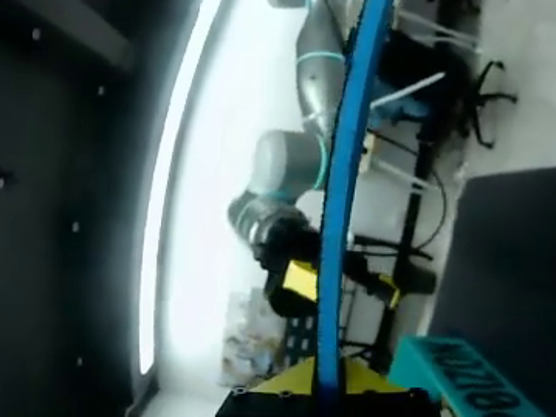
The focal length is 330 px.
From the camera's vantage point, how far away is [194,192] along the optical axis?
125.70 inches

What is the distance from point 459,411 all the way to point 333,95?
54.9 cm

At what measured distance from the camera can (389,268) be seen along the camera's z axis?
3074 mm

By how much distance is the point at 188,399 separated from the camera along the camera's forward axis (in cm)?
337.8

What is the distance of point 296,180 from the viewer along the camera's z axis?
0.52m

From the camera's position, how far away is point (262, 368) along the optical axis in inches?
125.73

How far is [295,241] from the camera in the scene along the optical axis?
38.3cm

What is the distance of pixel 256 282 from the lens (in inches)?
124.41

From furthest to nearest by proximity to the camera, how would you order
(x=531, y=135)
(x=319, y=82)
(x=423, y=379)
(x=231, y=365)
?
(x=231, y=365) → (x=531, y=135) → (x=423, y=379) → (x=319, y=82)

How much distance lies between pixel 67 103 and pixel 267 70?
1.92 metres

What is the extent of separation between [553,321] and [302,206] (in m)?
2.70

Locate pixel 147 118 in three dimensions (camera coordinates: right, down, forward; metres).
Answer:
(-1.275, -0.871, 2.913)

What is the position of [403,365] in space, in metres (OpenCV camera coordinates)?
(0.265, 0.341, 0.615)

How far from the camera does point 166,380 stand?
11.203ft

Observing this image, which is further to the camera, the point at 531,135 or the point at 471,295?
the point at 531,135

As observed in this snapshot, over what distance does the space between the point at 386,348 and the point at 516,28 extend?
10.311ft

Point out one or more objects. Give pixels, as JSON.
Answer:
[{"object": "insole", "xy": [344, 163]}]

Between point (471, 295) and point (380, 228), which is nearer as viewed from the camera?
point (471, 295)
